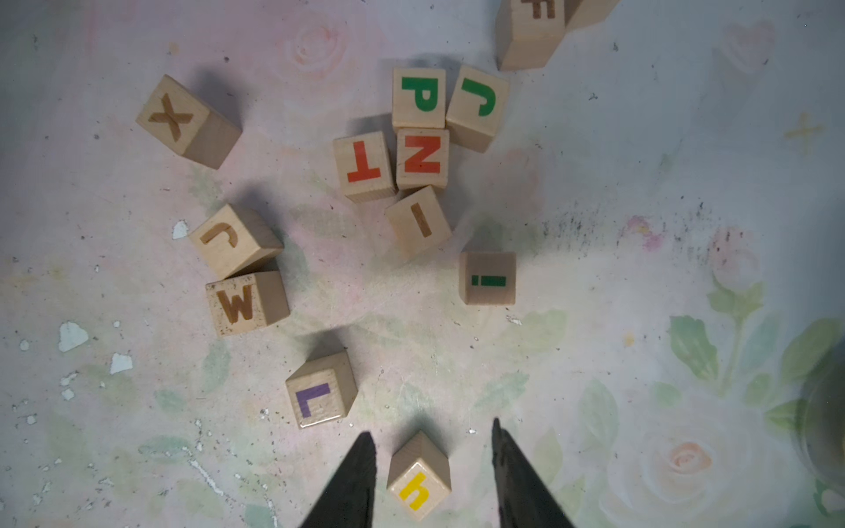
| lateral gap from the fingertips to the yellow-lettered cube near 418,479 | 0.5 centimeters to the left. |
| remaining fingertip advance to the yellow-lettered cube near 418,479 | 4.6 centimeters. |
